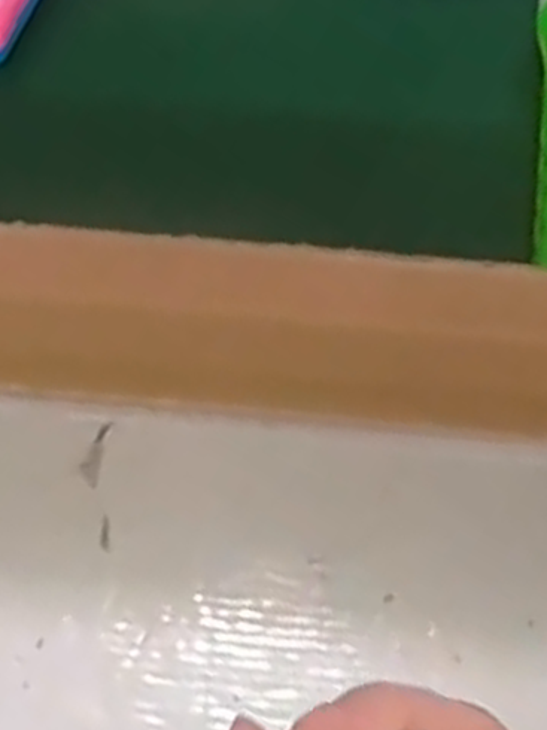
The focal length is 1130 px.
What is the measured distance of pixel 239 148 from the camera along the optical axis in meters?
0.585

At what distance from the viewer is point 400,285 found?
0.428 meters

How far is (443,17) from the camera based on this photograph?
1.881 feet

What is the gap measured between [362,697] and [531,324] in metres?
0.231

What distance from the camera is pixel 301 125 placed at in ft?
1.905

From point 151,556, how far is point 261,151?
249 mm

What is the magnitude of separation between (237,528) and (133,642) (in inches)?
2.20

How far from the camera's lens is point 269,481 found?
1.411 ft

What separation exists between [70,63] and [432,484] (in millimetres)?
301

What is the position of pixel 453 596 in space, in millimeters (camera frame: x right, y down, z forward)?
(63, 81, 416)

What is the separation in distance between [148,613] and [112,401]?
8.3 centimetres

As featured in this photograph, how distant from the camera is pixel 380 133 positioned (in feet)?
1.877

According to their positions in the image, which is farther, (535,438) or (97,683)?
(535,438)

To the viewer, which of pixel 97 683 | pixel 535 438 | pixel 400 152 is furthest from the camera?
pixel 400 152

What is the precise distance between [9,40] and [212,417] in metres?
0.221

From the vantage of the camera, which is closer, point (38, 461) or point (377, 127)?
point (38, 461)

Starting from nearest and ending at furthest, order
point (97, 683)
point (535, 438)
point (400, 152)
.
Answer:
1. point (97, 683)
2. point (535, 438)
3. point (400, 152)

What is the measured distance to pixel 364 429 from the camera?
440mm

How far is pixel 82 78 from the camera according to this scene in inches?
22.88

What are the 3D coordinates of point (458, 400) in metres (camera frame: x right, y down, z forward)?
(0.069, 0.013, 0.437)

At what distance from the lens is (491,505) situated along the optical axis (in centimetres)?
42.9

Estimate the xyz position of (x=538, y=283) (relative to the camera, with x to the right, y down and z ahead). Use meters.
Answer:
(0.097, -0.031, 0.427)
